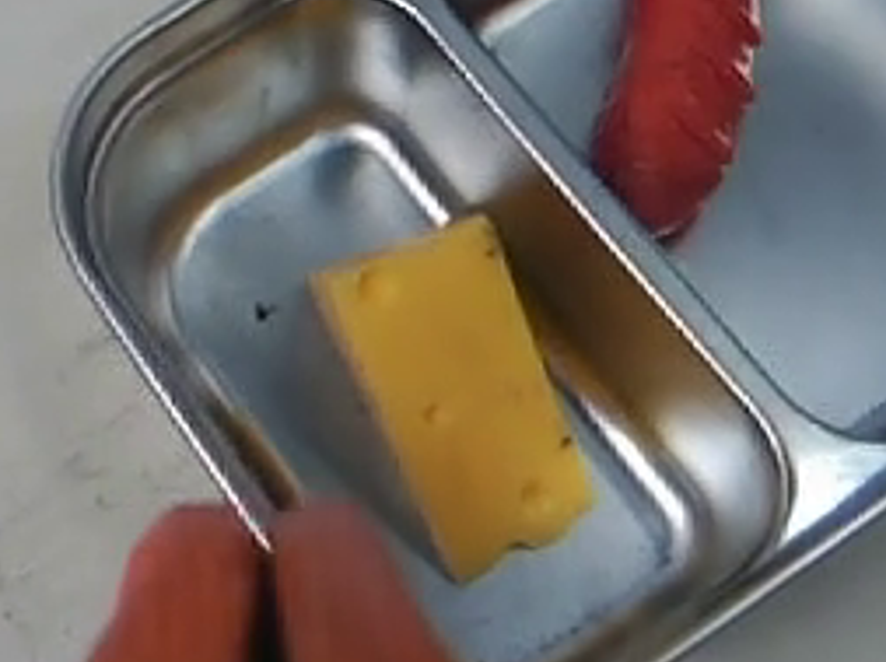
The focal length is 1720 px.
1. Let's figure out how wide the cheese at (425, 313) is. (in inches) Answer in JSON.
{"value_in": 1.3}
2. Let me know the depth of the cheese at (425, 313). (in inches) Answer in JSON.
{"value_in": 12.9}
